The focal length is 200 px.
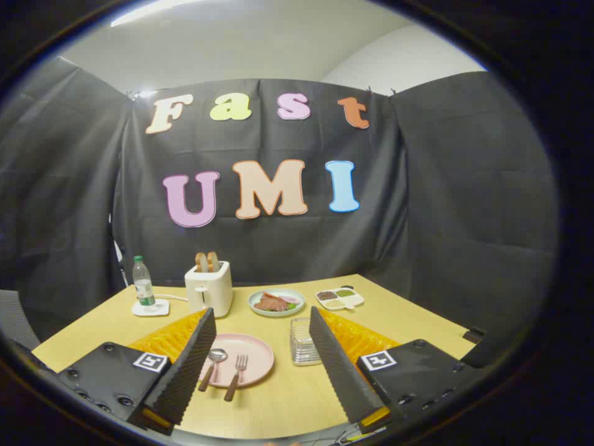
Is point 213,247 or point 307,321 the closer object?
point 307,321

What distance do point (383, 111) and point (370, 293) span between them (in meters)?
1.230

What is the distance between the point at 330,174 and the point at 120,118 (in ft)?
4.485

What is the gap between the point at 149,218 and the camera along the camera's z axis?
2.767 feet

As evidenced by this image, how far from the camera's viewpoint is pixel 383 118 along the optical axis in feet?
3.454

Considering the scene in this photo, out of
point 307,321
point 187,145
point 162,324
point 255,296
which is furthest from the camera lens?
point 187,145

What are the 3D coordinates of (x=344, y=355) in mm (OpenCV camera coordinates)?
(27, 74, 78)

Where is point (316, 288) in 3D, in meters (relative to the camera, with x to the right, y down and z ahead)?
(0.090, 0.318, 0.827)

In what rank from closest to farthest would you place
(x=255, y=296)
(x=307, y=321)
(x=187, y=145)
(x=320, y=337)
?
(x=320, y=337)
(x=307, y=321)
(x=255, y=296)
(x=187, y=145)

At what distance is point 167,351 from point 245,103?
1.229 m

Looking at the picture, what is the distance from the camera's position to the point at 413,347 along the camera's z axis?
68mm

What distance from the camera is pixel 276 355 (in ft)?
1.262

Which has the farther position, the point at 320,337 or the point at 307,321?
the point at 307,321

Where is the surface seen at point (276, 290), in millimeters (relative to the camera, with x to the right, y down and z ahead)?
(-77, 309, 764)

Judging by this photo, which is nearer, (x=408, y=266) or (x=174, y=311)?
(x=174, y=311)

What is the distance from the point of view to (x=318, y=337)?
0.115 metres

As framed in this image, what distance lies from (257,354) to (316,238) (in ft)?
2.422

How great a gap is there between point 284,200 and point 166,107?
0.987 m

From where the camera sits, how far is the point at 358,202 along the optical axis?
3.506ft

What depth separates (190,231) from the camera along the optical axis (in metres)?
0.909

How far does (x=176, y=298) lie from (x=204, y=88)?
4.363 feet

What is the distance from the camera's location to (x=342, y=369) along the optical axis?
0.070 m

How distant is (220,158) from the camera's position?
918 millimetres
